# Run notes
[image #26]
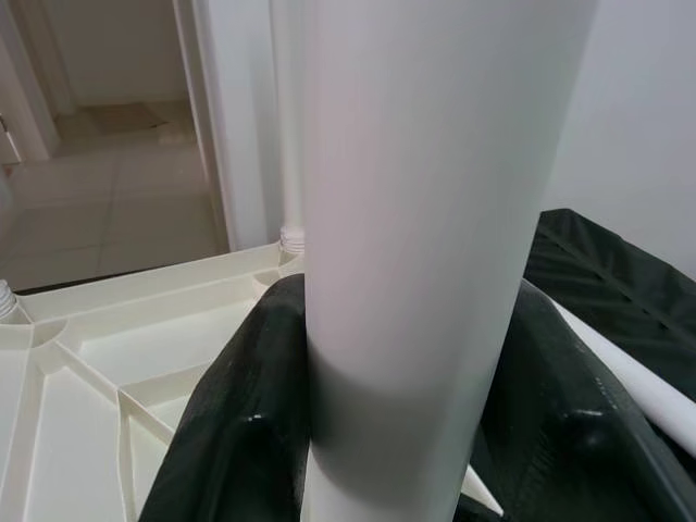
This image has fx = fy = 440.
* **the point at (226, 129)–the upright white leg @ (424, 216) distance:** 491 millimetres
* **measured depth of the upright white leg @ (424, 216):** 54 millimetres
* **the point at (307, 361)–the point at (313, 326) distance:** 7 millimetres
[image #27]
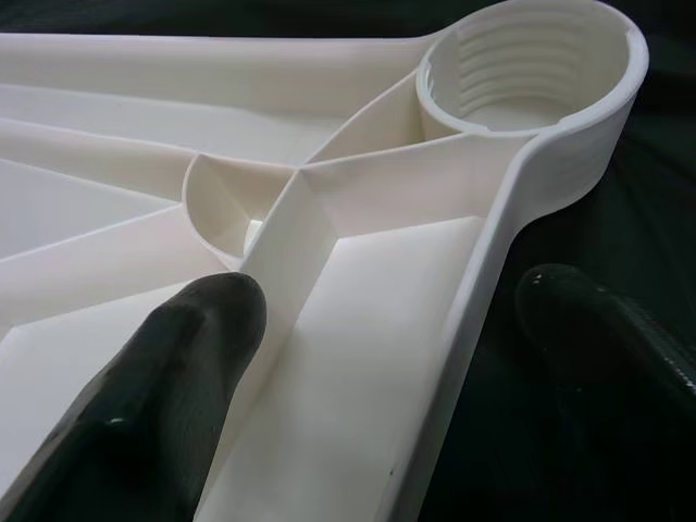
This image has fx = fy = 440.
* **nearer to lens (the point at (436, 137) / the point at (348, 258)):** The point at (436, 137)
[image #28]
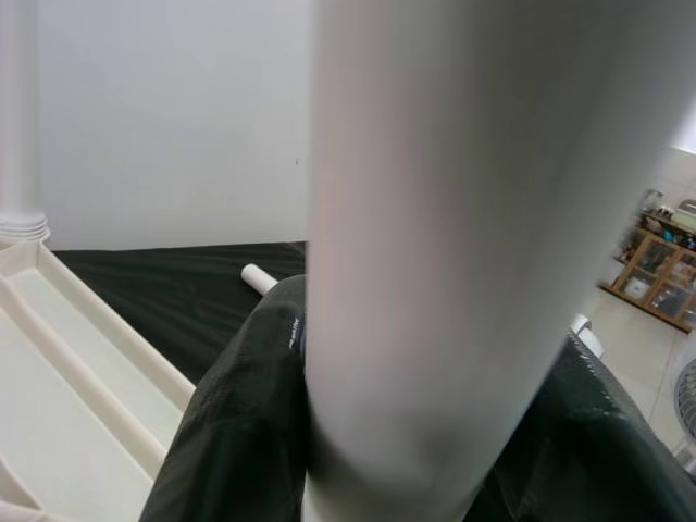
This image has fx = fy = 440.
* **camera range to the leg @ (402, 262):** 54 millimetres
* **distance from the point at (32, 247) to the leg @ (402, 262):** 490 millimetres
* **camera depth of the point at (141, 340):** 368 millimetres
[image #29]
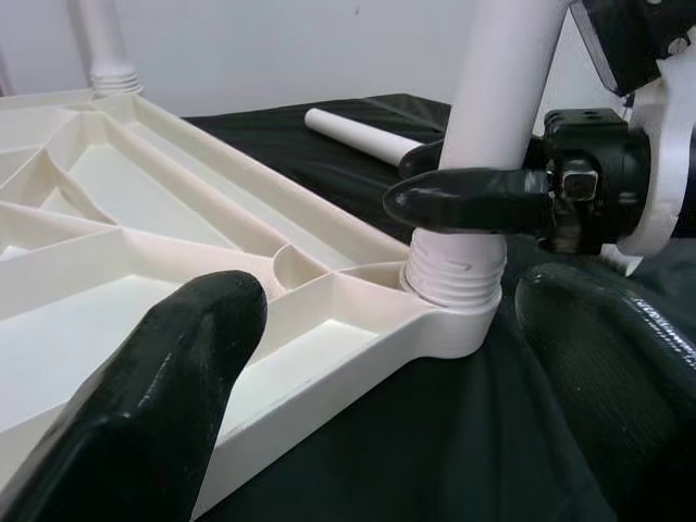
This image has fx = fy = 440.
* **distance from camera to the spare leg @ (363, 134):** 434 millimetres
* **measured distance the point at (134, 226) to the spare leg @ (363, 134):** 244 millimetres
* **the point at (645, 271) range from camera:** 280 millimetres
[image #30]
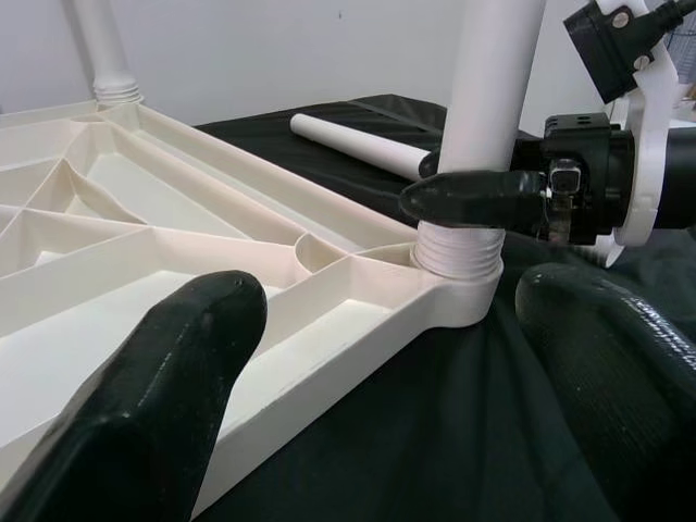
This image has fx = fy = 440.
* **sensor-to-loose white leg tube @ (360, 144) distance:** 447 millimetres
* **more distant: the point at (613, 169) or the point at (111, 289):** The point at (111, 289)
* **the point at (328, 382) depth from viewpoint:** 178 millimetres
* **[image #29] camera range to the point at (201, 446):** 70 millimetres
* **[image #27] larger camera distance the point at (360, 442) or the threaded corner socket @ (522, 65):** The threaded corner socket @ (522, 65)
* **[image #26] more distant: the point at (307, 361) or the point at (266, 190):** The point at (266, 190)
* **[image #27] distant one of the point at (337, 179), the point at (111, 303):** The point at (111, 303)
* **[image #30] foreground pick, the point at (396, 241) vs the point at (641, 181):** The point at (641, 181)
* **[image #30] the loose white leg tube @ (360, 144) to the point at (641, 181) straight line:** 294 millimetres
